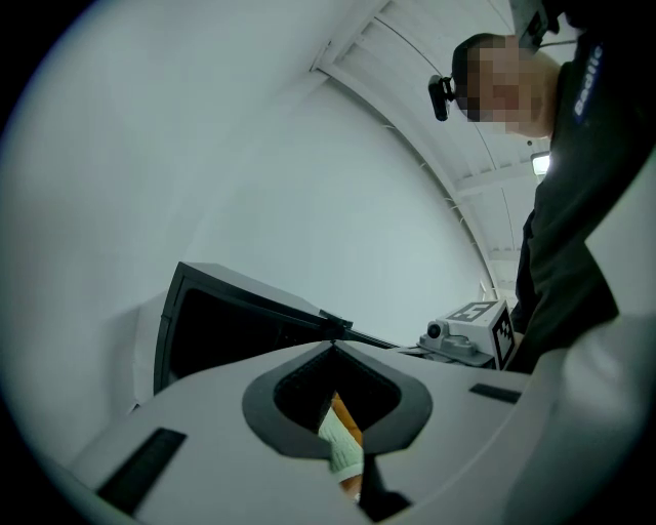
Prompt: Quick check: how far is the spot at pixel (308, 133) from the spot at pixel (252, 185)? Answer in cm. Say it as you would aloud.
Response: Fifty centimetres

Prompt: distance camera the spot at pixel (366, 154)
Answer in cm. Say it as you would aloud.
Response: Ninety-nine centimetres

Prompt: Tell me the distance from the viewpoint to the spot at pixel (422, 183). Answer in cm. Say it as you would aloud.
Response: One hundred thirty centimetres

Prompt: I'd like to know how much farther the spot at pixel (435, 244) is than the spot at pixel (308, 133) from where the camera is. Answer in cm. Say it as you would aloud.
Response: Fifty-eight centimetres

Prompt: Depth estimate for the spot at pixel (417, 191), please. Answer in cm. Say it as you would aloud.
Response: One hundred twenty-five centimetres

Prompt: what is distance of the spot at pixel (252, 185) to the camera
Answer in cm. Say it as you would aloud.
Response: Sixty-six centimetres

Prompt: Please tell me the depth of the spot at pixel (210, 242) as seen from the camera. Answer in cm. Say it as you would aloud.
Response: Fifty-nine centimetres

